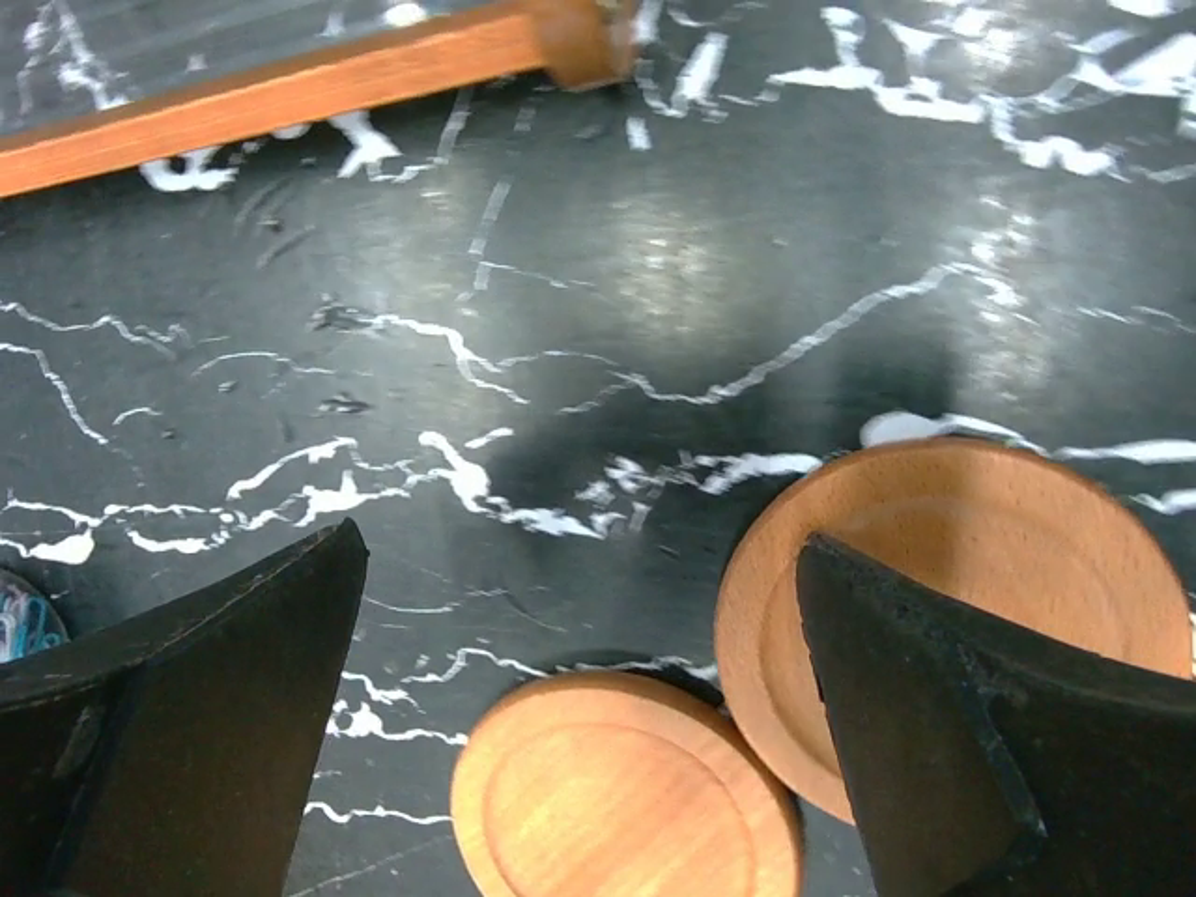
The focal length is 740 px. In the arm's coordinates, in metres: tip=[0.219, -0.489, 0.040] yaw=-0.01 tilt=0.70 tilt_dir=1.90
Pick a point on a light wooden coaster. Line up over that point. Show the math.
Light wooden coaster: pixel (604, 785)
Spot straight below the gripper: (603, 515)
Offset right in the image ≈ 0.003 m
Offset up in the image ≈ -0.068 m
Image right, in the arm's axes = (cos(yaw), sin(yaw)) = (cos(-0.01), sin(-0.01)) = (1.000, -0.010)
Image up, in the arm's axes = (-sin(yaw), cos(yaw)) = (0.010, 1.000)
Move = offset right × image right + offset up × image up = 0.003 × (1.000, -0.010) + (-0.068) × (0.010, 1.000) = (0.002, -0.068) m
Target = tip + move = (0.219, -0.489) + (0.002, -0.068) = (0.221, -0.557) m
Distance to move = √(0.002² + (-0.068)²) = 0.068 m
Lined up already (within 0.02 m)? 0.068 ≥ 0.02, so no
